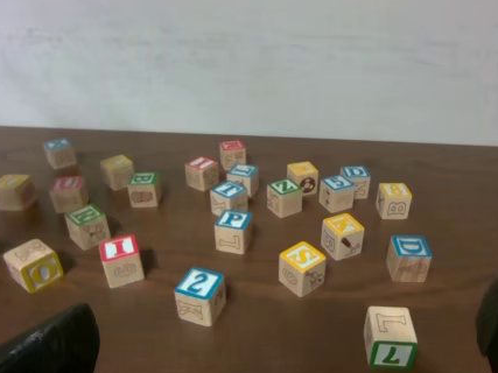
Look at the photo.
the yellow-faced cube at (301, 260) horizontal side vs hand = Right.
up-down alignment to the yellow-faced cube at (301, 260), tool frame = Down: 10.6cm.
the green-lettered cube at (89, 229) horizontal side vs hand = Left.
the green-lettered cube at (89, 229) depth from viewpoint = 36.0cm.
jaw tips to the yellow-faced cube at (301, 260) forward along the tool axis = 19.0cm.
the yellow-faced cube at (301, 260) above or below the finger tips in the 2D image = Above.
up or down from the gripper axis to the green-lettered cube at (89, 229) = Down.
